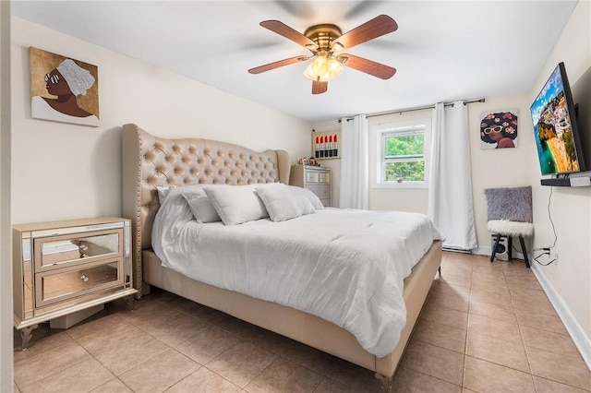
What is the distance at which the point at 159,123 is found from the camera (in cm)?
281

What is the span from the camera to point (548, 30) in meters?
2.12

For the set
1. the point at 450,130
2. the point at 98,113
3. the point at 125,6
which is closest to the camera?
the point at 125,6

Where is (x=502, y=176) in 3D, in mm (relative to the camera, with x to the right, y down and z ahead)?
(2853, -273, 3770)

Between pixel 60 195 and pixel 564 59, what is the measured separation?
13.3 feet

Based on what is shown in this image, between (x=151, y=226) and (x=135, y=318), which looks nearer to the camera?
(x=135, y=318)

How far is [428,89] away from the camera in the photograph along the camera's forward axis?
11.3 feet

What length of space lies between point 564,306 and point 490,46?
216 centimetres

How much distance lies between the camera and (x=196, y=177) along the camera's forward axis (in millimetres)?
2959

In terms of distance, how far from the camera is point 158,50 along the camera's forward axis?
2439mm

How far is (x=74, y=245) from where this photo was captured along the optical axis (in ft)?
6.14

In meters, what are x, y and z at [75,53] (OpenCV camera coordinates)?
(-1.79, -1.16, 2.22)

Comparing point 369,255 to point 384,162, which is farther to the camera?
point 384,162

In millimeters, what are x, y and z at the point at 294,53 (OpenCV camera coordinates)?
(-13, -1319, 2516)

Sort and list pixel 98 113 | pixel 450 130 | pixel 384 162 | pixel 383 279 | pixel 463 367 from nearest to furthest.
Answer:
pixel 383 279 < pixel 463 367 < pixel 98 113 < pixel 450 130 < pixel 384 162

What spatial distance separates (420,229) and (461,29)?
5.16 ft

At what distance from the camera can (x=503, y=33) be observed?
215 cm

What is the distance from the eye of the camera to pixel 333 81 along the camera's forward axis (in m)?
3.18

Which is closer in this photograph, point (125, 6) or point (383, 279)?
point (383, 279)

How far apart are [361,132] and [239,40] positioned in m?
2.87

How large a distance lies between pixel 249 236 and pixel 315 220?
761 millimetres

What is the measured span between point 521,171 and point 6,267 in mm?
4771

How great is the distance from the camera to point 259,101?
155 inches
